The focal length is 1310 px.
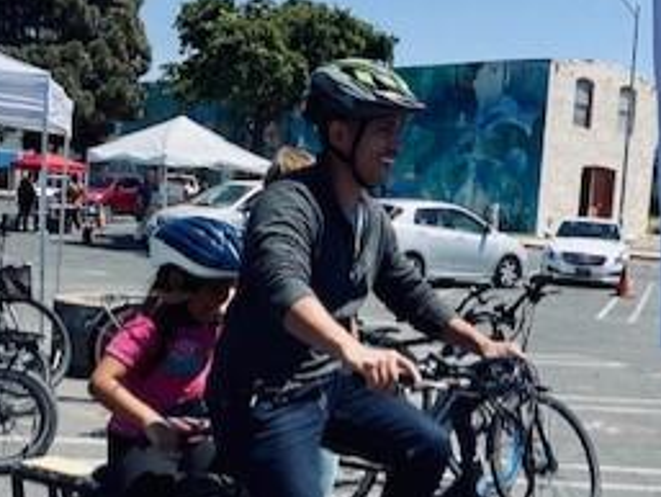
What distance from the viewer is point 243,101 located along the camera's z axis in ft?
154

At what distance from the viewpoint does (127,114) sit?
64.4 meters

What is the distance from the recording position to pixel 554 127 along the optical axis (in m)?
47.3

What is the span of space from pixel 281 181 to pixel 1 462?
16.4 feet

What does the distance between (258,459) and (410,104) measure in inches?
39.2

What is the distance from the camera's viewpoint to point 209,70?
46806 mm

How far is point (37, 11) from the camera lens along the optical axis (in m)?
63.7

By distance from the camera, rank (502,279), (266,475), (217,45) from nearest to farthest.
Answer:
1. (266,475)
2. (502,279)
3. (217,45)

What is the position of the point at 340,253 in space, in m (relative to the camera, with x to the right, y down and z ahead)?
(0.03, 0.02, 3.54)

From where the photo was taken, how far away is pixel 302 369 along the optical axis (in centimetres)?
344

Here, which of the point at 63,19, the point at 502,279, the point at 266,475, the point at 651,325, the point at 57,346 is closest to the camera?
the point at 266,475

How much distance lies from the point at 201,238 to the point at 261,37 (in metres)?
42.4

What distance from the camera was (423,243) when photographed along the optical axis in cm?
2585

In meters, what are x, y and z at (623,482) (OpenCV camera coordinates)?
(1.91, 1.52, 8.34)

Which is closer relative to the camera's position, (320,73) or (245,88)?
(320,73)

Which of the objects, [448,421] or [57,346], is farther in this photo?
[57,346]

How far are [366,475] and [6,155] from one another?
185 feet

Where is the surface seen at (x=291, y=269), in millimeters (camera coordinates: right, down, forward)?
(-94, 52, 3273)

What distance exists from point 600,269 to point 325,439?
24897 mm

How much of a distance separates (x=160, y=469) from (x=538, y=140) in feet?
146

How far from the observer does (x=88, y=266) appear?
87.5 feet

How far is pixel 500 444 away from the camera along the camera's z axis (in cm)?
691

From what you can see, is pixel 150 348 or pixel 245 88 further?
pixel 245 88
